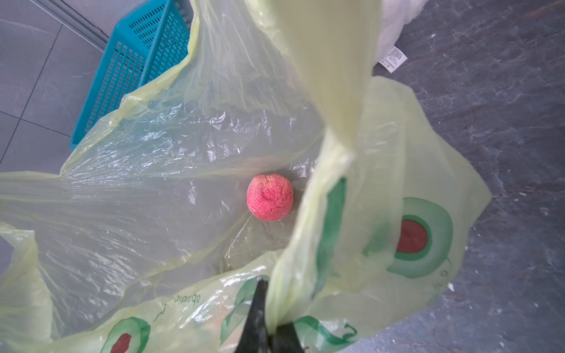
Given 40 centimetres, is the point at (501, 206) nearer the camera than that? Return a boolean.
true
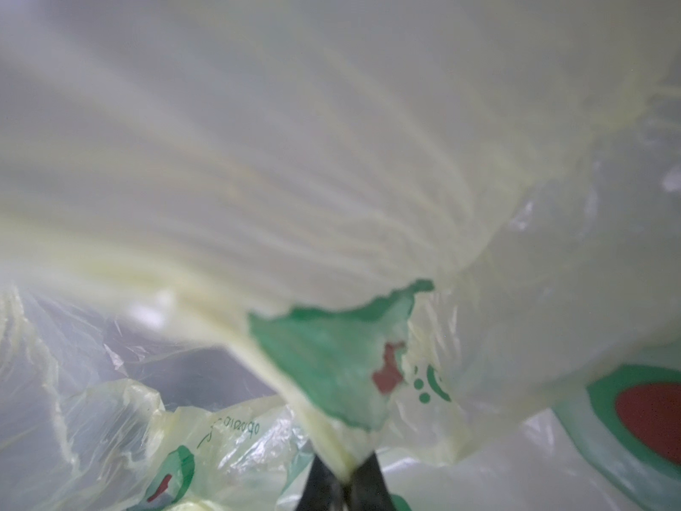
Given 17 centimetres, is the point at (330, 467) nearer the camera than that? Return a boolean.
true
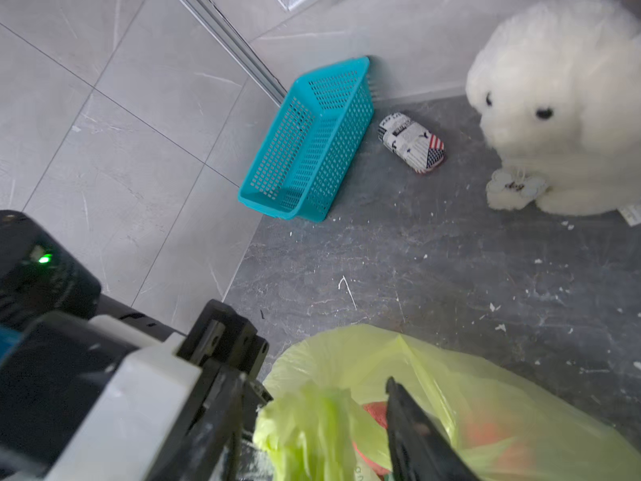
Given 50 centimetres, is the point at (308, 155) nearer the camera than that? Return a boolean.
false
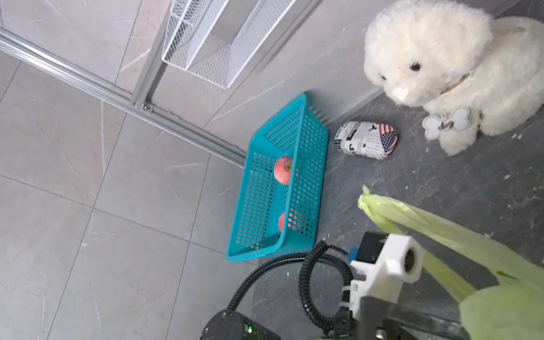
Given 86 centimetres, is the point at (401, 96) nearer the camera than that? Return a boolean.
true
